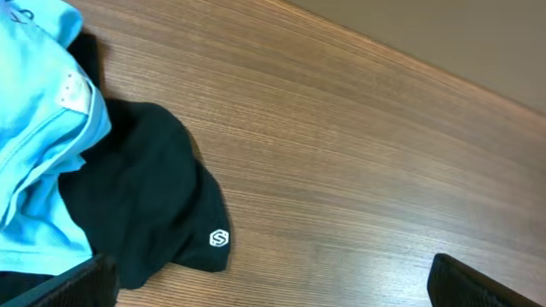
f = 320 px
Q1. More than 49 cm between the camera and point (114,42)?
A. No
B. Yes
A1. A.

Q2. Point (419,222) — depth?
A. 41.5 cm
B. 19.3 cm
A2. A.

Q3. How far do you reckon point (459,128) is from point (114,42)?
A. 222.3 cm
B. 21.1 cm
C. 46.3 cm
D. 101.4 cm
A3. C.

